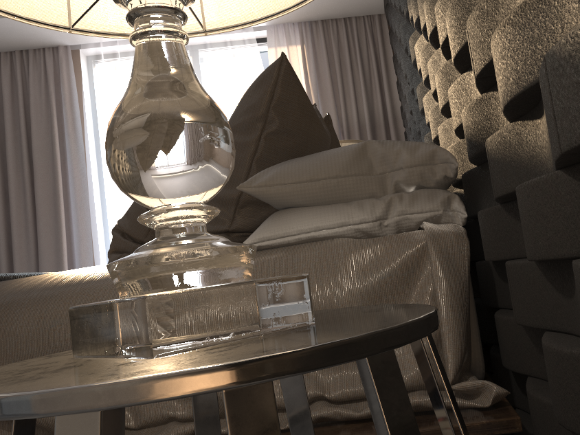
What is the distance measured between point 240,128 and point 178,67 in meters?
1.03

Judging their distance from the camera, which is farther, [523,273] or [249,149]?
[249,149]

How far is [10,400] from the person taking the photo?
403 mm

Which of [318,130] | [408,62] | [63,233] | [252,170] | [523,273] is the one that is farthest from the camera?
[63,233]

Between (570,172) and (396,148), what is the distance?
0.68 m

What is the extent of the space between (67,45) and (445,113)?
400cm

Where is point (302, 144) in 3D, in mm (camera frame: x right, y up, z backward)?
(34, 198, -1649)

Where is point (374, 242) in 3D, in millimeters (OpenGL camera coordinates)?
(167, -50, -1181)

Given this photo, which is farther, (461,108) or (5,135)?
(5,135)

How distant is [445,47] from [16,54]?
425cm

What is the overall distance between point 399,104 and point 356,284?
373cm

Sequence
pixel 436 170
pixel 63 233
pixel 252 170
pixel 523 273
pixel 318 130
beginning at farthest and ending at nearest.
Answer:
pixel 63 233
pixel 318 130
pixel 252 170
pixel 436 170
pixel 523 273

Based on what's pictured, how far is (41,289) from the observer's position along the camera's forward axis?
1337 millimetres

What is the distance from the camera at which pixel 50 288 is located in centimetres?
133

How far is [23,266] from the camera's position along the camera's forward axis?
4.54 m

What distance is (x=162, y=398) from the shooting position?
1.25 ft

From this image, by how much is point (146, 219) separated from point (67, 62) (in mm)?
4629

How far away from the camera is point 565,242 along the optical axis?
24.9 inches

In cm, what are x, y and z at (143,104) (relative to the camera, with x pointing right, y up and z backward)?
(-13, 10, -57)

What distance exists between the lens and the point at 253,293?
1.80 feet

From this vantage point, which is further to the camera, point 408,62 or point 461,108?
point 408,62

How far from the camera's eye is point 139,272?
550mm

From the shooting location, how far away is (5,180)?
4.70 metres
